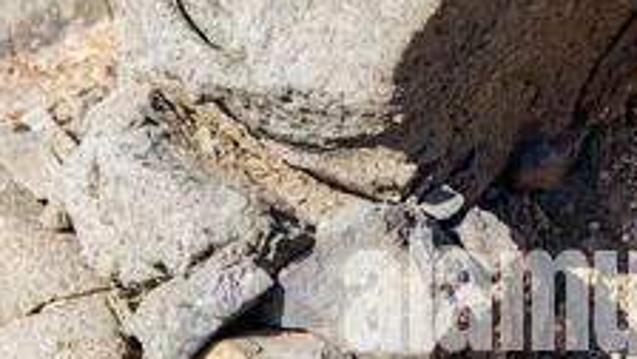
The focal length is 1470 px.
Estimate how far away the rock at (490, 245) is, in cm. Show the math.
Edge pixels: (463, 213), (510, 259)
Physical size ≈ 18.2 cm
Size in pixels = √((510 - 463)² + (259 - 213)²) = 66 px
Depth = focal length · physical size / size in pixels = 1470 · 18.2 / 66 = 405.4 cm
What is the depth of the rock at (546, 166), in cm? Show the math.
Edge pixels: (510, 182), (582, 137)
Physical size ≈ 25.5 cm
Size in pixels = √((582 - 510)² + (182 - 137)²) = 85 px
Depth = focal length · physical size / size in pixels = 1470 · 25.5 / 85 = 441.0 cm
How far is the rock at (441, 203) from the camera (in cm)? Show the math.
Edge pixels: (424, 193), (459, 214)
Physical size ≈ 11.2 cm
Size in pixels = √((459 - 424)² + (214 - 193)²) = 41 px
Depth = focal length · physical size / size in pixels = 1470 · 11.2 / 41 = 401.6 cm
